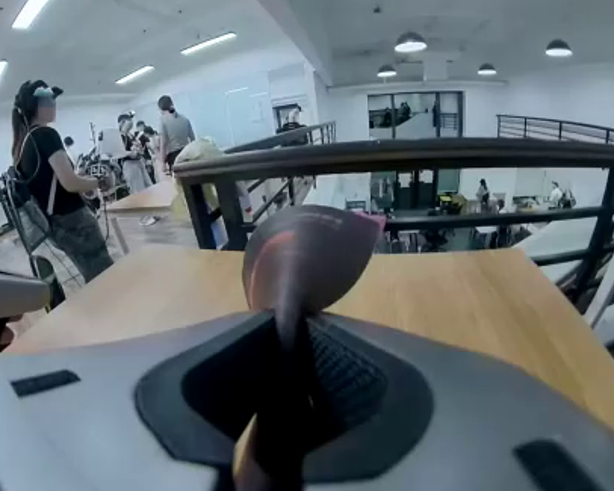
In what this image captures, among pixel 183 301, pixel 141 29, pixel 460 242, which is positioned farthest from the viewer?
pixel 460 242

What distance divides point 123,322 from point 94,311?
0.400 feet

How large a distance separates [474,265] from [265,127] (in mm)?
5227

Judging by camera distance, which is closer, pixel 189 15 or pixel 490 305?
pixel 490 305

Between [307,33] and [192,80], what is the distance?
12.629 feet

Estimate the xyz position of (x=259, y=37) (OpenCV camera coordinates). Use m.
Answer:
(-0.983, -4.462, 3.571)

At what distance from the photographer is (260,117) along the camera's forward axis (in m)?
4.613

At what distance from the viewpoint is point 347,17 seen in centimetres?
324.3

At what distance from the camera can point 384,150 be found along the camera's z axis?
532mm

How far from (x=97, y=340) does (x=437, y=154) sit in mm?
896

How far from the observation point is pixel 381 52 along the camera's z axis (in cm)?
478.9

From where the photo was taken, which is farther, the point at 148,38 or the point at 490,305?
the point at 148,38

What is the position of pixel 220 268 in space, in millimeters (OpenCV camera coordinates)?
(-227, 65, 580)

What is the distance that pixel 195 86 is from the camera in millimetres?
4375

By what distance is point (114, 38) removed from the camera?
264.7 cm

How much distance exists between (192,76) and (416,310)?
646.5 centimetres

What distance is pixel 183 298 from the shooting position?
1.599ft

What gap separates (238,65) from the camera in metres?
4.047

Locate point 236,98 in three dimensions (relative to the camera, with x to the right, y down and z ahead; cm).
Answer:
(-164.3, -340.8, 446.1)

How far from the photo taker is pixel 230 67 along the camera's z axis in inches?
160.43

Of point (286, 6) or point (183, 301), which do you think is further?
point (286, 6)

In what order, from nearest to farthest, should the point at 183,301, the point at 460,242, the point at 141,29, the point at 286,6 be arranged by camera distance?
the point at 183,301 → the point at 286,6 → the point at 141,29 → the point at 460,242

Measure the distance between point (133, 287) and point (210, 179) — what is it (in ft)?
1.294
